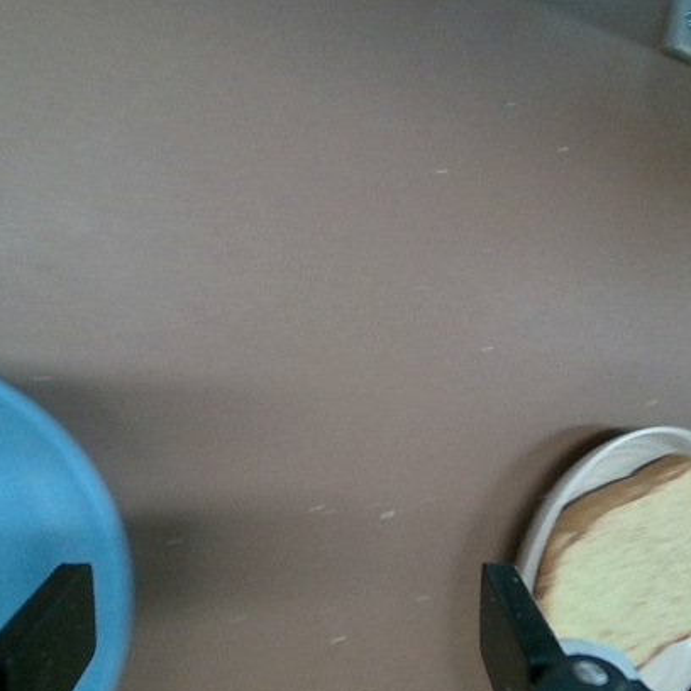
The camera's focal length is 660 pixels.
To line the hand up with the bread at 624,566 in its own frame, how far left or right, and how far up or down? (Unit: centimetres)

17.8 centimetres to the right, 9.2 centimetres down.

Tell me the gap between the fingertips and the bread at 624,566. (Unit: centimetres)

Approx. 28.5 centimetres.

